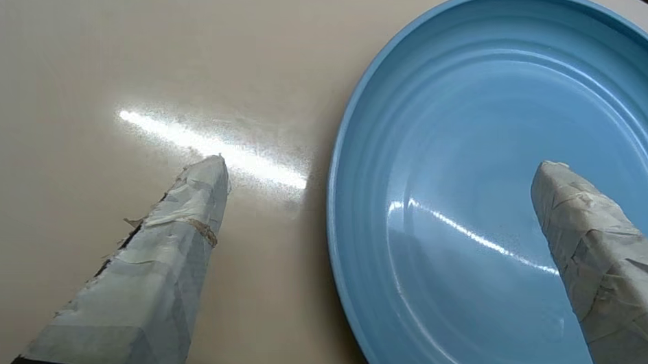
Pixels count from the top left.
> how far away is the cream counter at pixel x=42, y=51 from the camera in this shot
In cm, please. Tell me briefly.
It's roughly 16.6 centimetres from the lens.
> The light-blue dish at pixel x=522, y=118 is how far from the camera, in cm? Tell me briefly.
19.7 centimetres from the camera.
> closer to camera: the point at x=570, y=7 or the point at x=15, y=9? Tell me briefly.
The point at x=15, y=9 is nearer.
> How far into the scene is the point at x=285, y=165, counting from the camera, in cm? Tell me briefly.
Roughly 17.6 centimetres.
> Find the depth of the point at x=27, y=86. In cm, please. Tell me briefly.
About 16.3 centimetres from the camera.
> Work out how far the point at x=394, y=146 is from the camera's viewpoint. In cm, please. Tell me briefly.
18.0 centimetres.
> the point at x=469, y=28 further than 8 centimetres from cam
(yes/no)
Yes.
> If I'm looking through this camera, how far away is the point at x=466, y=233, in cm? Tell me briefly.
I'd estimate 18.0 centimetres.
